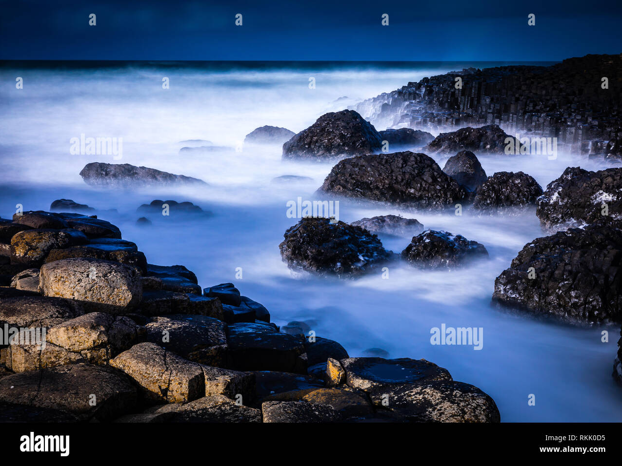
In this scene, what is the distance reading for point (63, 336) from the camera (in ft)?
11.1

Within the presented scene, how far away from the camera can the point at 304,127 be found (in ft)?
76.0

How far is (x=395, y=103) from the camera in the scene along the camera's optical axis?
19756 mm

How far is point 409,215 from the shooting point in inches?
379

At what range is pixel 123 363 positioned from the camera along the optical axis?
334cm

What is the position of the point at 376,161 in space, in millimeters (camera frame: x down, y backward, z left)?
(-1314, -9840, -1211)

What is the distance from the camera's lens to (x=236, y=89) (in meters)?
29.8

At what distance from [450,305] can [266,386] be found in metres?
3.63

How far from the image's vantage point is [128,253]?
5.44 m

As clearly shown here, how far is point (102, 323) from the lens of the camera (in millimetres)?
3473

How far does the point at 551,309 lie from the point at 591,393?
1.11 metres

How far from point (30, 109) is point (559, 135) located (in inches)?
752

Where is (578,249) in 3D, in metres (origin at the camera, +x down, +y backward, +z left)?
(0.19, -5.93, -2.97)

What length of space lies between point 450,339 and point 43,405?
4.39m

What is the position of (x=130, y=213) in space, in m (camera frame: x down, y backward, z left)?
(-0.38, -10.26, 3.45)

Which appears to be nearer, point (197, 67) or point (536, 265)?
point (536, 265)

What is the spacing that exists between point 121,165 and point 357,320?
743cm

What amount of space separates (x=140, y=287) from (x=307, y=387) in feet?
4.97

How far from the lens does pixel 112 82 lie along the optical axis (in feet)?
90.5

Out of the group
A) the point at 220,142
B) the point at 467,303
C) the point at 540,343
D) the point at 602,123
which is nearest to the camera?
the point at 540,343

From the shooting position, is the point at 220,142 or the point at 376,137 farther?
the point at 220,142

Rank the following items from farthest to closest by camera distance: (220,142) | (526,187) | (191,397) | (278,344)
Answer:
(220,142), (526,187), (278,344), (191,397)

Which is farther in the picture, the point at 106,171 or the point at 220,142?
the point at 220,142
